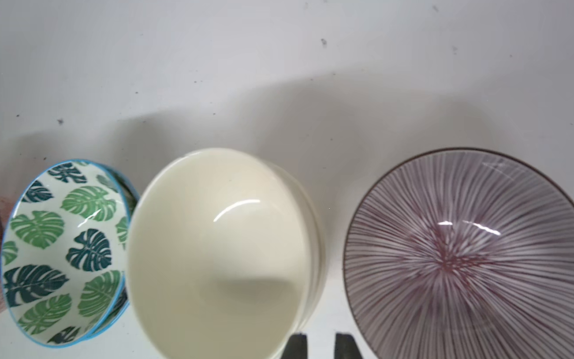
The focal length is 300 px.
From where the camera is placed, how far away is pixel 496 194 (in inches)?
5.98

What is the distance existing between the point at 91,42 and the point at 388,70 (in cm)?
32.4

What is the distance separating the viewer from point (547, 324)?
0.133 metres

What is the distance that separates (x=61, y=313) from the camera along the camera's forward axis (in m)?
0.243

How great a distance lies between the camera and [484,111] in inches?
7.99

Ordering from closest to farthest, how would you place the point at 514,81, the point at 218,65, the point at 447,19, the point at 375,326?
the point at 375,326
the point at 514,81
the point at 447,19
the point at 218,65

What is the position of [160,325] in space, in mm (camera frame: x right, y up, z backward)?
(-71, -77, -176)

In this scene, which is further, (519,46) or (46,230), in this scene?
(46,230)

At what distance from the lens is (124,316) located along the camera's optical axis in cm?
28.5

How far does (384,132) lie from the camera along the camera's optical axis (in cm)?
22.6

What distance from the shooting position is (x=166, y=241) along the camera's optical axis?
0.194 metres

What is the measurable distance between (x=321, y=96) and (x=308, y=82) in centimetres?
1.8

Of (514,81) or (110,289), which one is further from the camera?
(110,289)

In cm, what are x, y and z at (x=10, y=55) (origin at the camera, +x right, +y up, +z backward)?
(-33.0, 13.9, -39.2)

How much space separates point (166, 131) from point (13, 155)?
0.669 ft

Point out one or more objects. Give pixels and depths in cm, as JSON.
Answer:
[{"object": "cream bowl", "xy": [219, 262], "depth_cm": 21.3}]

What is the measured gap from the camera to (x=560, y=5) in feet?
0.639

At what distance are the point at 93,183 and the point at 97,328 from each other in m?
0.105
